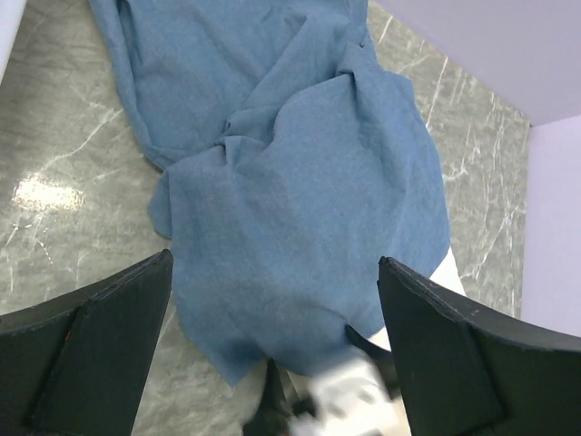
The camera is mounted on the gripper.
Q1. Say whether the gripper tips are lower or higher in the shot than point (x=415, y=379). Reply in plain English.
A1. In the shot, the gripper tips appear higher than point (x=415, y=379).

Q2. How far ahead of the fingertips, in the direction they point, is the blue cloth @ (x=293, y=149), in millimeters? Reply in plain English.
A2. In the gripper's forward direction, the gap from the tips to the blue cloth @ (x=293, y=149) measures 190 millimeters.

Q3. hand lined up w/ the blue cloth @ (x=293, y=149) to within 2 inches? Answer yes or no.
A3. no

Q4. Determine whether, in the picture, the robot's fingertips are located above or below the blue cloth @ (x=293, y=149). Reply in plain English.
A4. The robot's fingertips appear below the blue cloth @ (x=293, y=149) in the picture.

